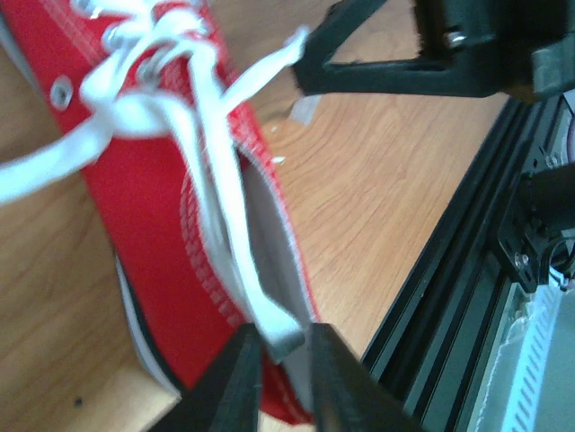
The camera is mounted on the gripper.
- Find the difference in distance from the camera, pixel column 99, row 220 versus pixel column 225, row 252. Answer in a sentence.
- Pixel column 99, row 220 is farther by 5 cm.
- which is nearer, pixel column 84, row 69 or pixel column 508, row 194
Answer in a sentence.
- Pixel column 84, row 69 is nearer the lens.
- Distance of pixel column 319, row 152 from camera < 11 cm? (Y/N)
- N
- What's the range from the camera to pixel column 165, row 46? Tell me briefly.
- Roughly 11 cm.
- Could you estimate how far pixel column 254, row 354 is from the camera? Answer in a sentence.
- Pixel column 254, row 354 sits about 8 cm away.
